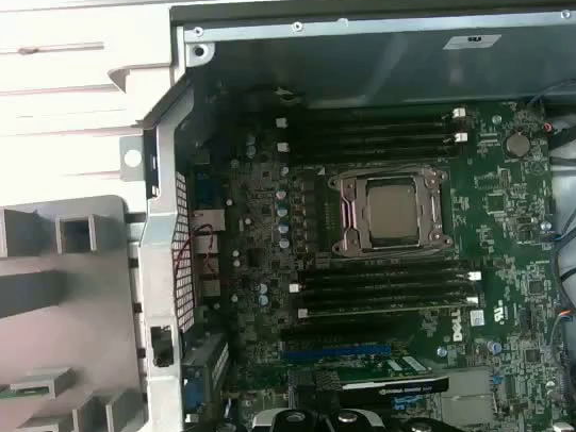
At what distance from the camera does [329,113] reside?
36.4cm

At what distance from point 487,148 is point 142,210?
1.004ft

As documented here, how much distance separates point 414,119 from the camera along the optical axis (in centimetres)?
36.2

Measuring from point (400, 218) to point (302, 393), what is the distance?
233 mm

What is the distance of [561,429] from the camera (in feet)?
1.140

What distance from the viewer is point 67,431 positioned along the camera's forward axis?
0.342 m

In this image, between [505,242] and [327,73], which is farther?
[505,242]

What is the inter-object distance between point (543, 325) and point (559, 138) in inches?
6.53

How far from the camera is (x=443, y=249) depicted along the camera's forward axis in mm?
358

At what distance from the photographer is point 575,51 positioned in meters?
0.279

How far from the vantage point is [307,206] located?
1.156 ft

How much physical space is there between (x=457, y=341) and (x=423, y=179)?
5.53 inches

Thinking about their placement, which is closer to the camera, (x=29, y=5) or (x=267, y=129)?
(x=267, y=129)

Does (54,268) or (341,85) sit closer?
(341,85)

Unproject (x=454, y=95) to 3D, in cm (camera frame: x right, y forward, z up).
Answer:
(13.8, 35.3, 10.1)

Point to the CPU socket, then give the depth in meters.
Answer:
(391, 214), 0.353 meters

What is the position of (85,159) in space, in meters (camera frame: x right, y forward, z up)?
(-0.180, 0.375, 0.051)

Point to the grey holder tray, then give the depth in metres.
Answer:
[44,318], 0.358 metres

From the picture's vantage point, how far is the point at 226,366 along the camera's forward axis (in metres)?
0.316
